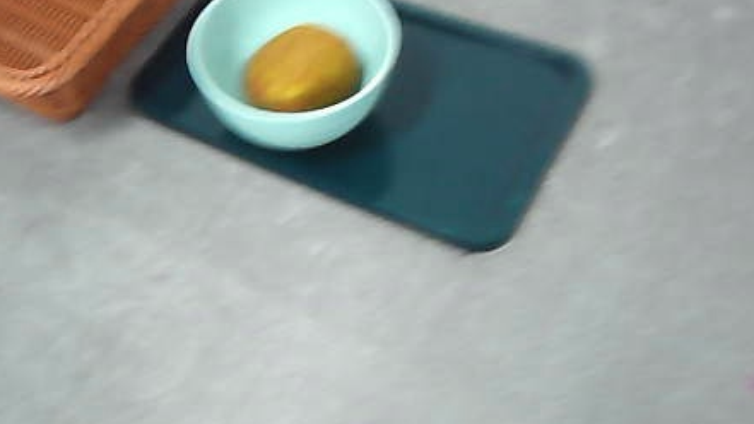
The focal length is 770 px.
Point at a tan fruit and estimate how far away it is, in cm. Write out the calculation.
Location: (301, 67)
Edge pixels: (245, 68), (359, 68)
Apparent size = 359 - 245 = 114 px
Physical size ≈ 6.9 cm
Distance = focal length × physical size / apparent size = 770 × 6.9 / 114 = 46.6 cm
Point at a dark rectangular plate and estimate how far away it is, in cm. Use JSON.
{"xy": [481, 118], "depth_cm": 47.8}
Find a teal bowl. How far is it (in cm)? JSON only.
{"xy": [293, 134], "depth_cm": 44.6}
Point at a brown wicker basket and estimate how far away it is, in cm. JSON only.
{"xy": [12, 0], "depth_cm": 55.5}
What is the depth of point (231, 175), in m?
0.481
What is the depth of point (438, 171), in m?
0.462
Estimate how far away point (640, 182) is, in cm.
44.9
